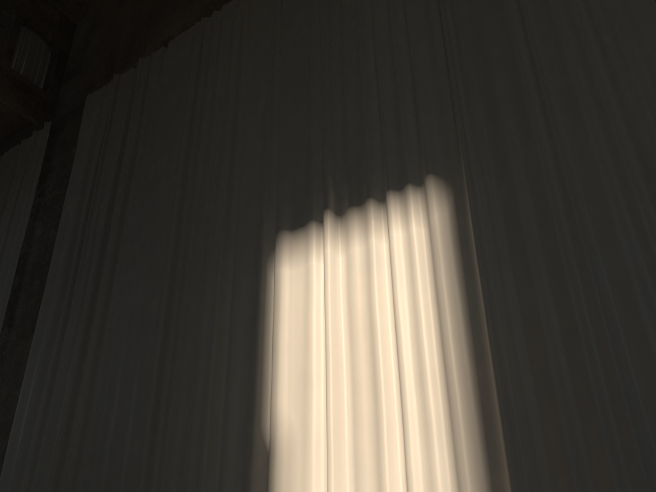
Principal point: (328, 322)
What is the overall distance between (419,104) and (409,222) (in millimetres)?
1229

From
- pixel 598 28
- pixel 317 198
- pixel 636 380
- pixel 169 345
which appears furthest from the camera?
pixel 169 345

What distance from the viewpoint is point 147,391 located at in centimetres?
595

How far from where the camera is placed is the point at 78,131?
31.3 ft

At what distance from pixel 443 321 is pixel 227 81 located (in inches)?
188

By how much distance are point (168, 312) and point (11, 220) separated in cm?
498

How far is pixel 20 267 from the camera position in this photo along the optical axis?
8.92 metres

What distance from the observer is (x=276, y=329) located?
5162 millimetres

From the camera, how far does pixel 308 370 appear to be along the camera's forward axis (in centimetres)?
484

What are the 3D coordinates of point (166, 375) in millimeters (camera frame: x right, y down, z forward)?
(-1654, 550, 5778)

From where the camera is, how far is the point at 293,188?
5798 mm

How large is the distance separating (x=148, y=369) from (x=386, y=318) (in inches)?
112

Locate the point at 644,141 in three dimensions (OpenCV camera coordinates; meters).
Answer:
(2.21, -1.26, 3.94)

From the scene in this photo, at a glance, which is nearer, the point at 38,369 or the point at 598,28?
the point at 598,28

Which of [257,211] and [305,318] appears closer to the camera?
[305,318]

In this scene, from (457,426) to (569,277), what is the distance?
128cm

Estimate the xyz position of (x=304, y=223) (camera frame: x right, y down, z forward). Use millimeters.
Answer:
(-230, -971, 5532)

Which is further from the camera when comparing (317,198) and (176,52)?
(176,52)

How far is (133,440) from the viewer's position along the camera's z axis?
227 inches

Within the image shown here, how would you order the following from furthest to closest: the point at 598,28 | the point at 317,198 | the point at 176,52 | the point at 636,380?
the point at 176,52 → the point at 317,198 → the point at 598,28 → the point at 636,380

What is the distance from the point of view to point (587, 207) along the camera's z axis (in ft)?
13.3

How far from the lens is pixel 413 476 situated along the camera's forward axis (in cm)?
398

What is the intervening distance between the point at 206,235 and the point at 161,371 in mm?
1579
